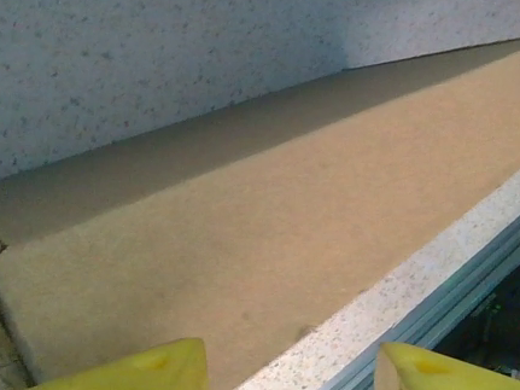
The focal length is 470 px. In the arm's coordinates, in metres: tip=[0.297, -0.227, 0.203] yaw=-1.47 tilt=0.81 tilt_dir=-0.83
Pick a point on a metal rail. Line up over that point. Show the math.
Metal rail: pixel (440, 327)
Where the gripper would land: (207, 327)
Offset right in the picture ≈ 0.354 m
Offset up in the picture ≈ -0.107 m
Picture right, in the arm's axes = (cos(yaw), sin(yaw)) = (cos(-1.47), sin(-1.47)) = (0.101, -0.995)
Picture up, in the arm's axes = (-sin(yaw), cos(yaw)) = (0.995, 0.101)
Move = offset right × picture right + offset up × picture up = 0.354 × (0.101, -0.995) + (-0.107) × (0.995, 0.101) = (-0.071, -0.363) m
Goal = tip + move = (0.297, -0.227) + (-0.071, -0.363) = (0.226, -0.590) m
Distance to move = √((-0.071)² + (-0.363)²) = 0.370 m
Already lined up (within 0.02 m)? 0.370 ≥ 0.02, so no
